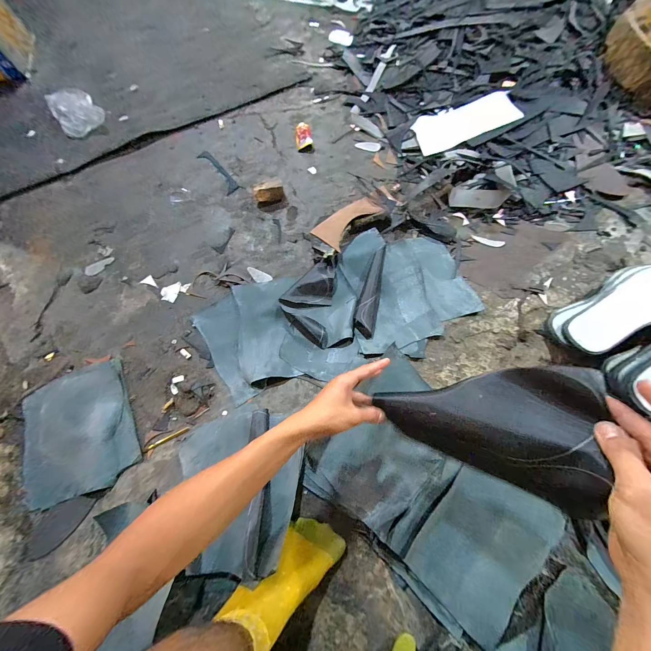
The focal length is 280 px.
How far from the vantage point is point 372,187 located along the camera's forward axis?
30.67 inches

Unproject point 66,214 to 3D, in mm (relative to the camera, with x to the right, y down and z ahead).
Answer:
(-685, -292, 735)

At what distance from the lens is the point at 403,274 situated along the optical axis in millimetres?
670

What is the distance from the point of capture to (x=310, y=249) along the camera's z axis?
2.364 ft

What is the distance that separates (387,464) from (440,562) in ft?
0.528

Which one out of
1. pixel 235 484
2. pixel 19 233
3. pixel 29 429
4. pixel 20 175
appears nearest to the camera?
pixel 235 484

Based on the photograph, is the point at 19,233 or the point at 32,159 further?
the point at 32,159

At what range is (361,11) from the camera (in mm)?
998

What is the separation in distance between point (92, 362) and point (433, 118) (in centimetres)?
111.6

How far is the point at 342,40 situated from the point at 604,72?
0.788m

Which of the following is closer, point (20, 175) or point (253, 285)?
point (253, 285)

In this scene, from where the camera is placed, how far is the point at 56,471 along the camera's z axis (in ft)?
1.828

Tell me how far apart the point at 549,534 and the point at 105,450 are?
2.717ft

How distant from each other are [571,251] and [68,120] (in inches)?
54.92

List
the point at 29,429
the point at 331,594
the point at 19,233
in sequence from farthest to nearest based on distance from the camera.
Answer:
the point at 19,233
the point at 29,429
the point at 331,594

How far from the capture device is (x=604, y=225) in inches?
26.16

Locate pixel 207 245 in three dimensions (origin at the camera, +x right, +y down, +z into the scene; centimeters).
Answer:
(-31.2, -21.0, 73.4)

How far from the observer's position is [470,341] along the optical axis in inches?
23.16

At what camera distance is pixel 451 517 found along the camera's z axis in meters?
0.472

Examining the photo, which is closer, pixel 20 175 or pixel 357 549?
pixel 357 549

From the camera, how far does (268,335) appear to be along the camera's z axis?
64.7 cm

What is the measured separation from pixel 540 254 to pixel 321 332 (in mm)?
546

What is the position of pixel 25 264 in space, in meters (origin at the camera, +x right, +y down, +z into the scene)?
(-0.746, -0.152, 0.692)
